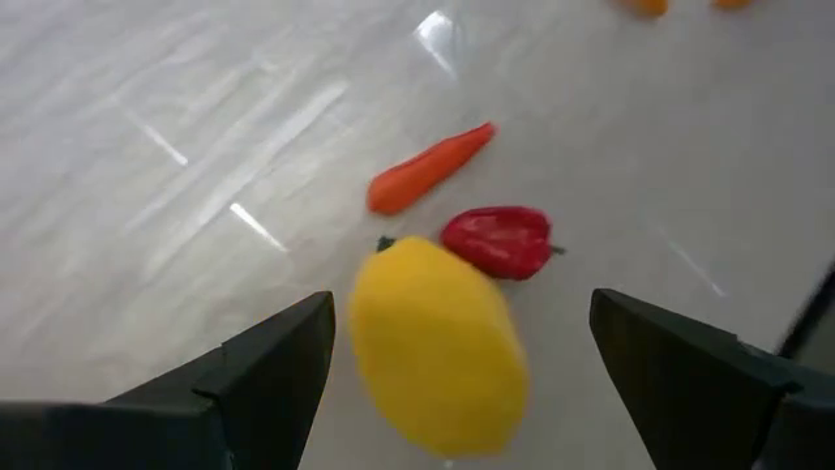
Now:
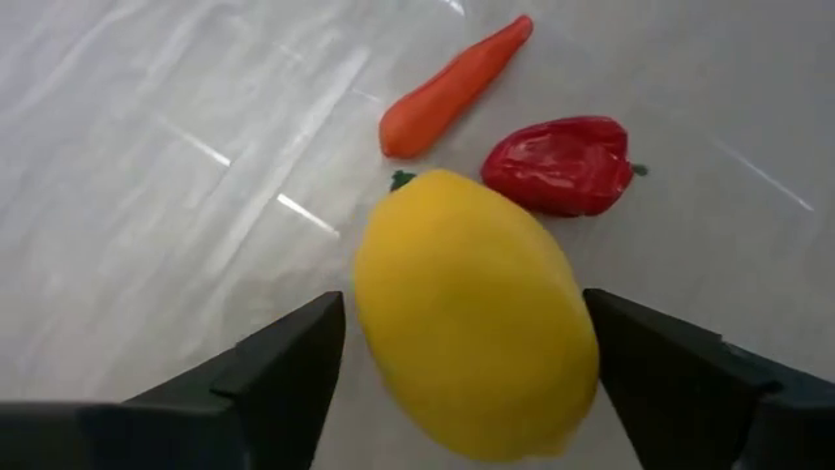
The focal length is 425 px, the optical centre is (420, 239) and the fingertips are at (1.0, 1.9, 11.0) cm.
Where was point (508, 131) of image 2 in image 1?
[464, 208]
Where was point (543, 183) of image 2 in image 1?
[486, 251]
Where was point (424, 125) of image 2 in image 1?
[403, 194]
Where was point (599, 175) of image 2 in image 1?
[527, 252]
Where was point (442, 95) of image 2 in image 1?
[419, 174]
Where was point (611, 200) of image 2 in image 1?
[533, 271]
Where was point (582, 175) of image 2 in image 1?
[515, 250]
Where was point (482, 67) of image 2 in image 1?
[452, 156]
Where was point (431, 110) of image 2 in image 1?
[409, 183]
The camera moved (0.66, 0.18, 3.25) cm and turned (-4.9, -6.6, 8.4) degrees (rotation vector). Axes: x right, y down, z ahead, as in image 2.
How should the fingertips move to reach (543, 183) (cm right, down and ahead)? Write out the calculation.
Same point in image 1: (486, 251)
Lens distortion: small
Without the rotation = (486, 251) rotated by (4.9, 6.6, -8.4) degrees = (536, 201)
Disparity in y = 201 - 183 = 18 px
Pixels from centre = 201 - 239 = -38 px
Depth = (focal length × move down - pixels from centre × move ahead) / disparity = (425 × 0.18 - (-38) × 3.25) / 18 = (76.5 - (-123.5)) / 18 = 200 / 18 = 11.1 cm
Right of the camera = (x - centre x) × depth / focal length = (543 - 420) × 11.1 / 425 = 3.2 cm
Down from the camera = (y - centre y) × depth / focal length = (183 - 239) × 11.1 / 425 = -1.5 cm
From the fingertips = (right, down, depth) - fingertips = (3.2, -1.5, 11.1) - (1.0, 1.9, 11.0) = (2.2, -3.4, 0.1) cm
Between the fingers? no
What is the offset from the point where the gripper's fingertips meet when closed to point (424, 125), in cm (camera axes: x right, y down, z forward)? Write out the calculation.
Same point in image 1: (403, 194)
Lens distortion: small
Without the rotation = (403, 194) rotated by (4.9, 6.6, -8.4) degrees = (443, 156)
Disparity in y = 156 - 125 = 31 px
Pixels from centre = 156 - 239 = -83 px
Depth = (focal length × move down - pixels from centre × move ahead) / disparity = (425 × 0.18 - (-83) × 3.25) / 31 = (76.5 - (-269.75)) / 31 = 346.25 / 31 = 11.2 cm
Right of the camera = (x - centre x) × depth / focal length = (424 - 420) × 11.2 / 425 = 0.1 cm
Down from the camera = (y - centre y) × depth / focal length = (125 - 239) × 11.2 / 425 = -3.0 cm
From the fingertips = (right, down, depth) - fingertips = (0.1, -3.0, 11.2) - (1.0, 1.9, 11.0) = (-0.9, -4.9, 0.2) cm
Between the fingers? no
